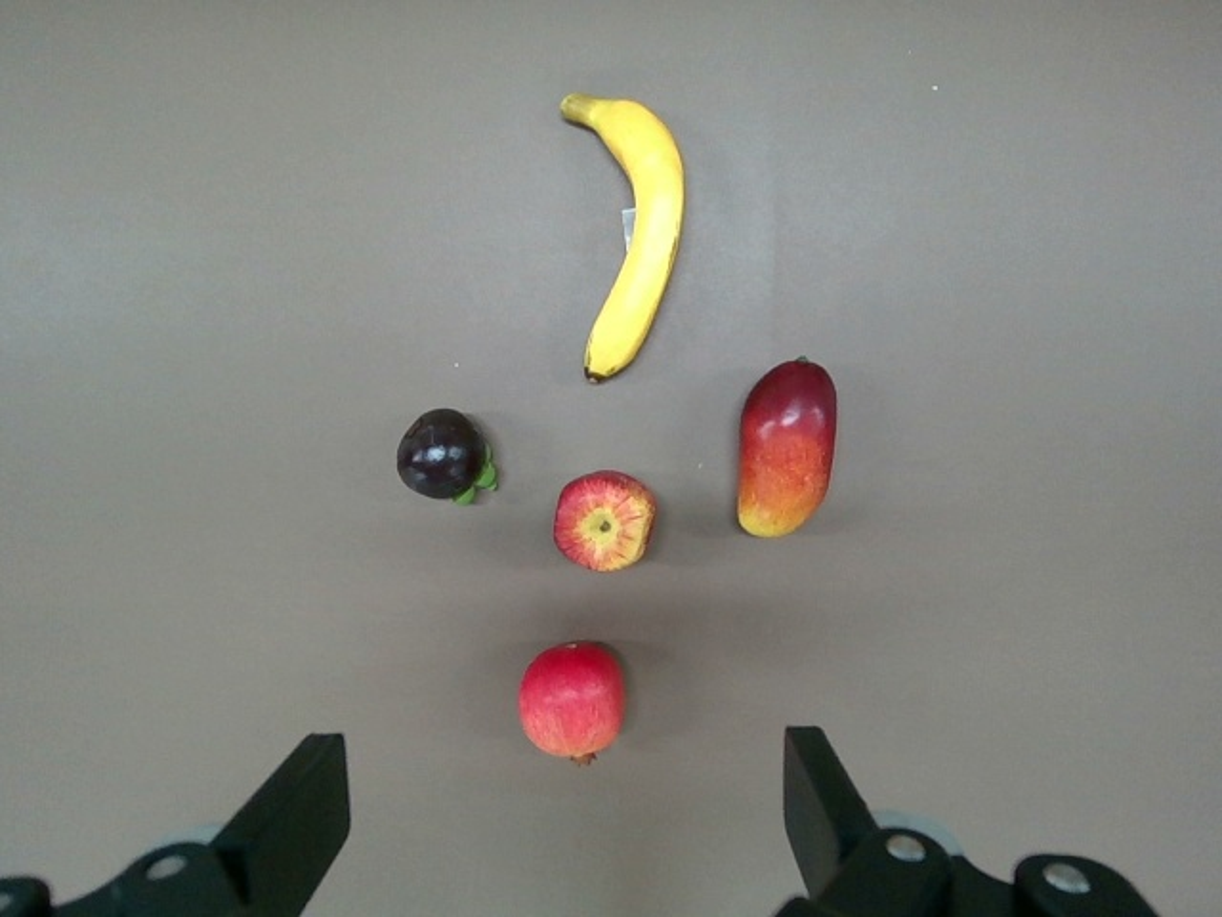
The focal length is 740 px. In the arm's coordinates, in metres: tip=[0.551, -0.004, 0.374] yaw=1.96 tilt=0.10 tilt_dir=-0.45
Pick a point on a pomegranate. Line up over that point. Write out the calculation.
Pomegranate: at (569, 696)
Where the gripper would land: (643, 470)
Offset right in the picture ≈ -0.049 m
Offset up in the picture ≈ -0.143 m
Picture right, in the arm's axes = (cos(yaw), sin(yaw)) = (cos(1.96), sin(1.96)) = (-0.379, 0.925)
Picture up, in the arm's axes = (-sin(yaw), cos(yaw)) = (-0.925, -0.379)
Move = offset right * picture right + offset up * picture up = -0.049 * (-0.379, 0.925) + (-0.143) * (-0.925, -0.379) = (0.151, 0.009) m
Target = tip + move = (0.551, -0.004) + (0.151, 0.009) = (0.702, 0.005) m
Distance to move = sqrt(0.151^2 + 0.009^2) = 0.151 m
Lined up before moving (within 0.02 m)? 0.151 >= 0.02, so no
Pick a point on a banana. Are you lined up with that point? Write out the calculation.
Banana: at (625, 125)
Where the gripper would land: (643, 470)
Offset right in the picture ≈ -0.007 m
Offset up in the picture ≈ 0.229 m
Picture right, in the arm's axes = (cos(yaw), sin(yaw)) = (cos(1.96), sin(1.96)) = (-0.379, 0.925)
Picture up, in the arm's axes = (-sin(yaw), cos(yaw)) = (-0.925, -0.379)
Move = offset right * picture right + offset up * picture up = -0.007 * (-0.379, 0.925) + 0.229 * (-0.925, -0.379) = (-0.209, -0.093) m
Target = tip + move = (0.551, -0.004) + (-0.209, -0.093) = (0.342, -0.097) m
Distance to move = sqrt((-0.209)^2 + (-0.093)^2) = 0.229 m
Lined up (within 0.02 m)? 0.229 >= 0.02, so no
